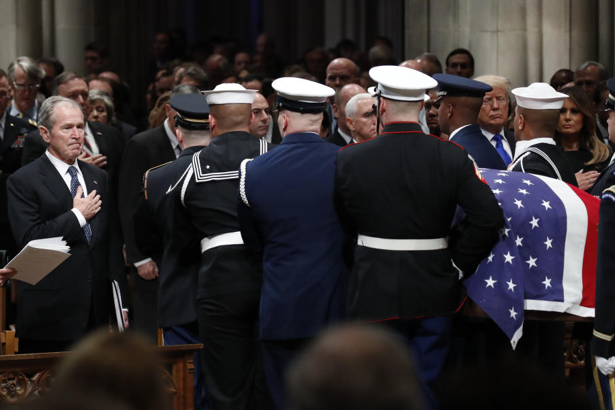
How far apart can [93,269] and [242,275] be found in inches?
66.8

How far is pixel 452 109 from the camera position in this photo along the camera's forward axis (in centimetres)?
1116

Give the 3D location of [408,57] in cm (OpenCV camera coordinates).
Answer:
(107, -156, 2158)

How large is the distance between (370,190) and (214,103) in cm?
176

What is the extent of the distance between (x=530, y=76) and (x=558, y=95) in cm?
893

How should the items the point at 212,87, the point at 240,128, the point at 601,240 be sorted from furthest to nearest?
the point at 212,87
the point at 240,128
the point at 601,240

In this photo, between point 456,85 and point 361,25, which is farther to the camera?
point 361,25

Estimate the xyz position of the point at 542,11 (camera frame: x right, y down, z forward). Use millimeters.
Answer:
(2300, -1889, 19969)

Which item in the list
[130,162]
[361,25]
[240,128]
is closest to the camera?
[240,128]

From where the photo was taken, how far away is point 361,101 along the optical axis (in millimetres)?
12883

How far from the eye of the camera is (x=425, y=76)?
29.9ft

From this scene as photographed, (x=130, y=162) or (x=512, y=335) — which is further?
(x=130, y=162)

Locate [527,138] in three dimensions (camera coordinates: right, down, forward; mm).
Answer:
(1212, -365, 11265)

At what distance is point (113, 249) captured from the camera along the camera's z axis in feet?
40.5

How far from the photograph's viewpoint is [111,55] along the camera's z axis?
3591 cm

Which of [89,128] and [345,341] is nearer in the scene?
[345,341]

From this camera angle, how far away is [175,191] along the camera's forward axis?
1027 centimetres

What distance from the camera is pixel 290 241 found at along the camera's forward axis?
30.5ft

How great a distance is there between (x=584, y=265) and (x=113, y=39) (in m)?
28.1

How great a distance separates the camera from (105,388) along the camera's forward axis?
386 cm

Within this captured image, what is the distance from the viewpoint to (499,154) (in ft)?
37.4

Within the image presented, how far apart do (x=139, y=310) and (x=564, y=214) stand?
16.2 feet

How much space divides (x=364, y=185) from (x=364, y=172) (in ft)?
0.21
